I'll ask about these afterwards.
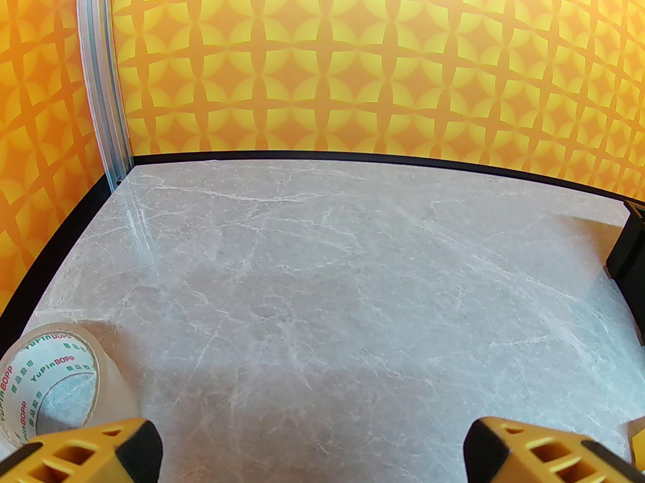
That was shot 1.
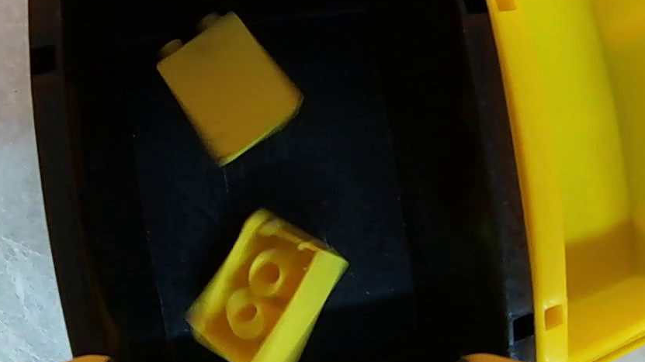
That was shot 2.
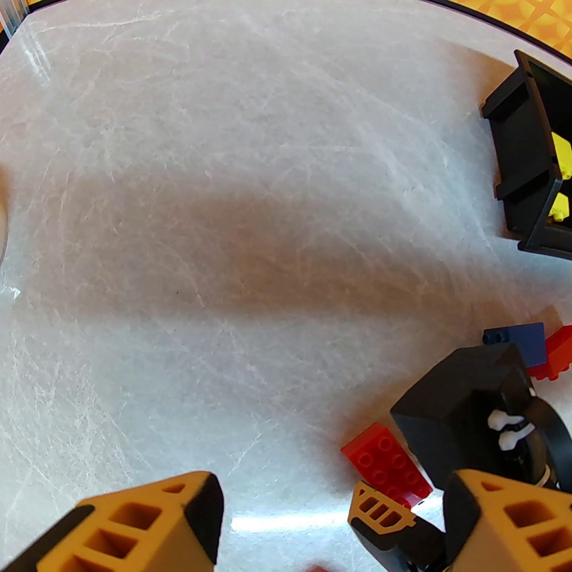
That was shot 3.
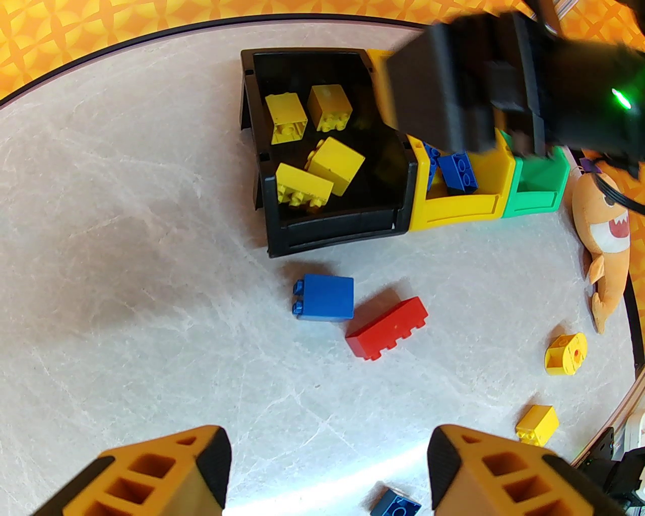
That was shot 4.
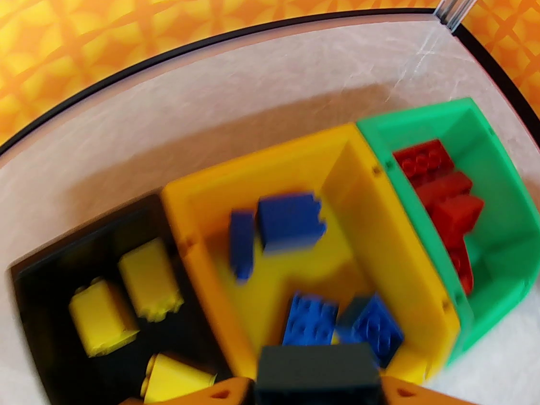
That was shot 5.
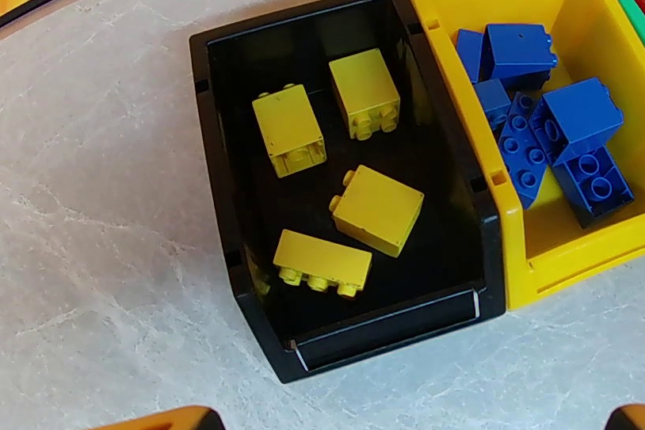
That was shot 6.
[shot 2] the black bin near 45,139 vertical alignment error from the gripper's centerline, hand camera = 26 mm up.
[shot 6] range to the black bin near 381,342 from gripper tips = 164 mm.
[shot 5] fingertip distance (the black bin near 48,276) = 163 mm.
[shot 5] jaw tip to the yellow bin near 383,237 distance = 122 mm.
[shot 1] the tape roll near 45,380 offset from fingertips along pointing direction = 66 mm.
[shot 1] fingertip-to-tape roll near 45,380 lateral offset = 162 mm left.
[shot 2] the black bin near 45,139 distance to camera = 116 mm.
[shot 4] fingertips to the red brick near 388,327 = 175 mm.
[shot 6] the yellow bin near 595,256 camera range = 266 mm.
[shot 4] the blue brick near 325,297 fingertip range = 163 mm.
